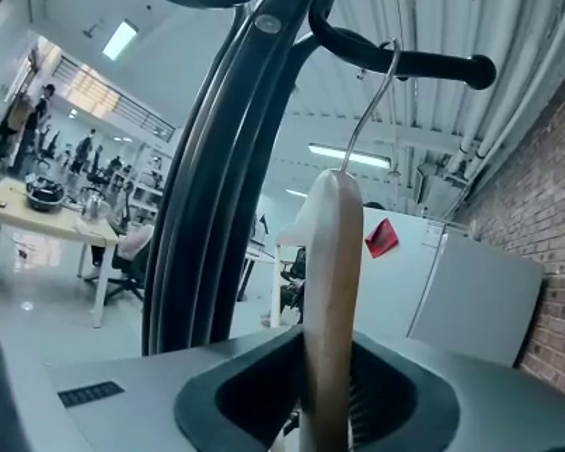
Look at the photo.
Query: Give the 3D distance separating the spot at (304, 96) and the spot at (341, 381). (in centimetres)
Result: Looks like 290.5 cm.
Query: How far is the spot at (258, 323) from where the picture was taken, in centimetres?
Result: Close to 266.8 cm.
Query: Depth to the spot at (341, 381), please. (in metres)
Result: Around 0.080 m.
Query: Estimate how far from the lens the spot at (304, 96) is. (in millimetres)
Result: 2409 mm.
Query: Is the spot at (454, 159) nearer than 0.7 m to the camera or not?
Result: No
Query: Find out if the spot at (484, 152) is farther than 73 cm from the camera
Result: Yes
